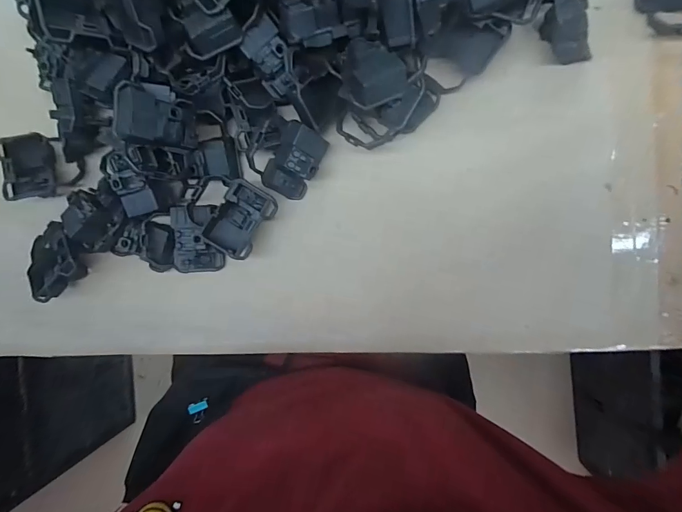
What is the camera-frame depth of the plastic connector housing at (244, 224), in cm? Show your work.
Edge pixels: (259, 187), (222, 250)
True size across the view ≈ 7.2 cm
Size in the image = √((259 − 222)² + (250 − 187)²) = 73 px
Focal length ≈ 380 px
Depth = focal length × true size ÷ size in the image = 380 × 7.2 ÷ 73 = 37.5 cm
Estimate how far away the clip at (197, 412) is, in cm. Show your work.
Edge pixels: (198, 400), (198, 423)
True size across the view ≈ 2.5 cm
Size in the image = 423 − 400 = 23 px
Depth = focal length × true size ÷ size in the image = 380 × 2.5 ÷ 23 = 41.3 cm
